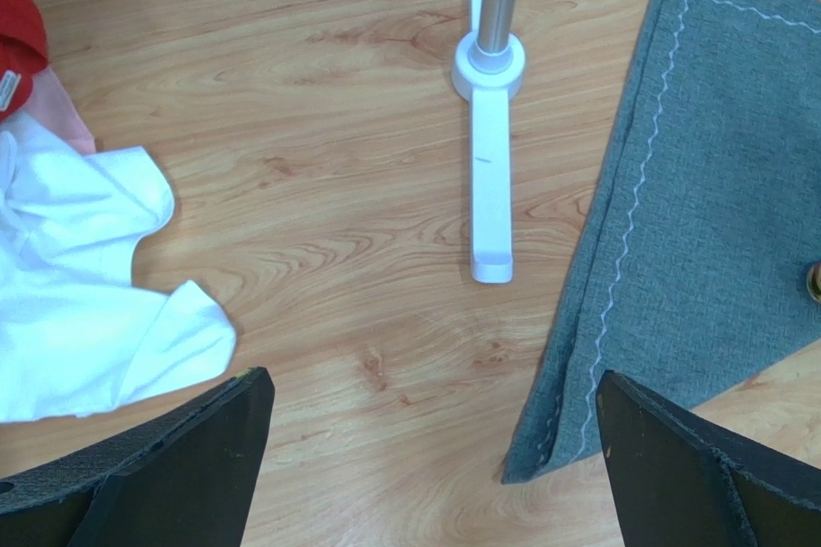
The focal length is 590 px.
Query: In which direction and by how much should the end effector translate sideways to align with the metal pole at (494, 19) (cm)?
Result: 3.9cm right.
Query: Estimate the distance from the fingertips to the white garment at (27, 329). Report lengths in cm.
Result: Approximately 37.9cm.
Query: In the direction the gripper is pointing, how far off is the metal pole at (494, 19) (cm)?
Result: Approximately 34.1cm.
